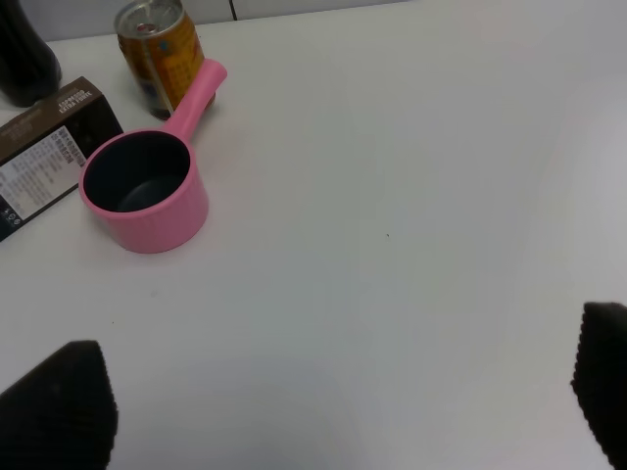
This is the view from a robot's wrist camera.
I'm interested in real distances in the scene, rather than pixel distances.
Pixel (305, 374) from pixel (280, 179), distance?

Roughly 16.1 cm.

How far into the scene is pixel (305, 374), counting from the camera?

34.7 cm, roughly.

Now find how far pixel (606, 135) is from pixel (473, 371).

I'd say 21.6 cm.

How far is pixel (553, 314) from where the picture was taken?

35.0 cm from the camera.

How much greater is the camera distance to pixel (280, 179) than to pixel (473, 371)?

by 11.1 cm

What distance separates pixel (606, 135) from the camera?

The depth is 43.1 cm.

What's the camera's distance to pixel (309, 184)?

That's 43.9 cm.

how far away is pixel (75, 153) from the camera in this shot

The camera is 44.5 cm from pixel (75, 153).

